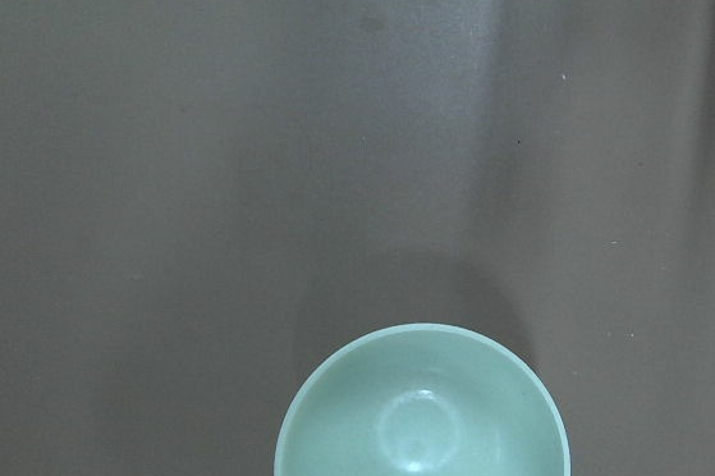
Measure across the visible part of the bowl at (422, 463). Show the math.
Actual size ≈ 13.4 cm
Opposite edges: (275, 460), (568, 460)
Size in the image = 568 - 275 = 293 px
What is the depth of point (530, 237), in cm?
32.9
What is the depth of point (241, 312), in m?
0.322
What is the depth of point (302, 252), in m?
0.323
